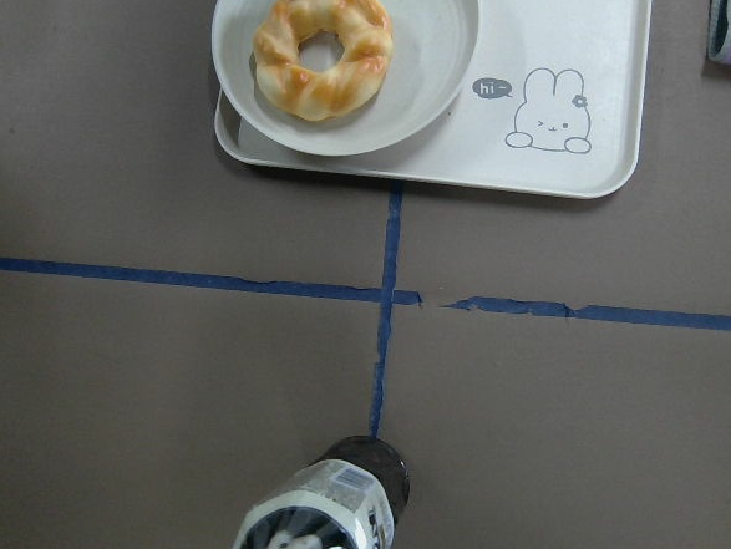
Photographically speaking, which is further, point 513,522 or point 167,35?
point 167,35

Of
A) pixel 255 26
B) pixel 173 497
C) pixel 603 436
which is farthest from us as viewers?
pixel 255 26

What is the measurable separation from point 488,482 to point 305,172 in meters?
0.259

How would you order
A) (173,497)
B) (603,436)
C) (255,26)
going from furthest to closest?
(255,26) > (173,497) > (603,436)

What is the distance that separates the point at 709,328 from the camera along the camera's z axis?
383 millimetres

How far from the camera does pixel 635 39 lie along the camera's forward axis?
0.416 meters

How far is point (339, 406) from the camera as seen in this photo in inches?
16.15

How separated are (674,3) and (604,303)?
0.230 metres

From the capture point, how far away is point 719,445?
372 mm

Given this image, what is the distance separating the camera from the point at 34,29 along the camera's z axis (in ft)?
1.615

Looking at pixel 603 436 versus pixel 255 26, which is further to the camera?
pixel 255 26

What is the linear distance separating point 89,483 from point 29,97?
31.5 cm

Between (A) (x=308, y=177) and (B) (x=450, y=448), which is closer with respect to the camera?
(B) (x=450, y=448)

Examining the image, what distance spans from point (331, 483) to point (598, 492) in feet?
0.705

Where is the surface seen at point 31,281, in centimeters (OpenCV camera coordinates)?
(-26.2, 0.6, 45.8)

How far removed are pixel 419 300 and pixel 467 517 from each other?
0.151 metres

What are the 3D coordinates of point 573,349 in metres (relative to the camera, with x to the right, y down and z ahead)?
(0.143, 0.051, 0.393)

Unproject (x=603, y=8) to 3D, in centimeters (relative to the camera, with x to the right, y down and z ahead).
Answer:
(17.7, -19.8, 42.4)

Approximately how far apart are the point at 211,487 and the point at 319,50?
33.3cm

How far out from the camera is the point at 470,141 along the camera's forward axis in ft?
1.386

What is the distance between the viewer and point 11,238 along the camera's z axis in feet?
1.528

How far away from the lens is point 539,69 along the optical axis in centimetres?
42.4

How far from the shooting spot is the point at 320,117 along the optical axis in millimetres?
420
